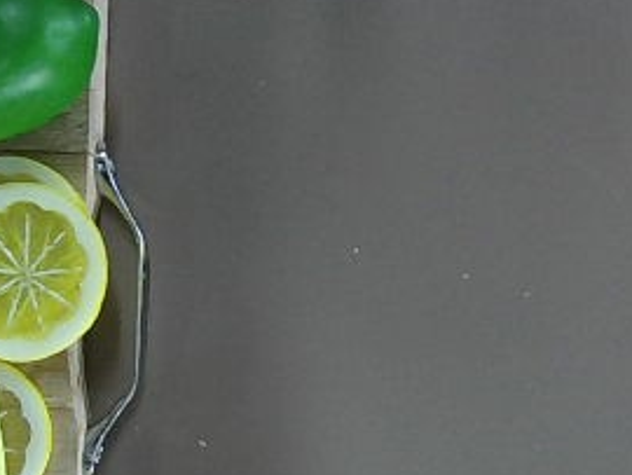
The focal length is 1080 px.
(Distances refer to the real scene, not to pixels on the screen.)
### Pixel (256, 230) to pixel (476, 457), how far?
Approximately 4.4 in.

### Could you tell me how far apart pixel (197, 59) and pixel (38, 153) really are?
Approximately 2.6 in.

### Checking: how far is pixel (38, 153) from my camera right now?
Approximately 14.7 in.

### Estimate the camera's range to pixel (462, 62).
Approximately 15.2 in.

